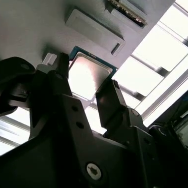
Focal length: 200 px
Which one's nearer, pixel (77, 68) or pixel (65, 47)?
pixel (77, 68)

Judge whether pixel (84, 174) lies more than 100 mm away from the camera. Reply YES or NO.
NO

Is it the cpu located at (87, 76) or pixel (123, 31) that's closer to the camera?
the cpu located at (87, 76)

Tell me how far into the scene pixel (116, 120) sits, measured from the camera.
130 mm

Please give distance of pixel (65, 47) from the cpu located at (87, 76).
62 mm

